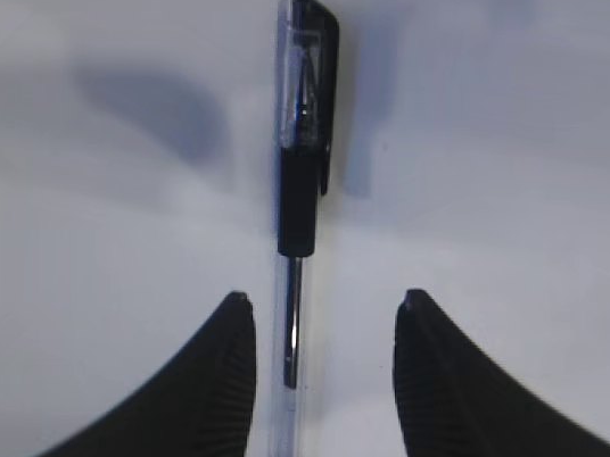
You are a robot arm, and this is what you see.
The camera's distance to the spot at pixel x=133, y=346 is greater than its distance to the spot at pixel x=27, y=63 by 1.1 in.
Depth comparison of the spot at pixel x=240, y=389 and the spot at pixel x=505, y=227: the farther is the spot at pixel x=505, y=227.
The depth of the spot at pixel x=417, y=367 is 3.9 in.
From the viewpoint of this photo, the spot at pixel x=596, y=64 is 5.4 in away.
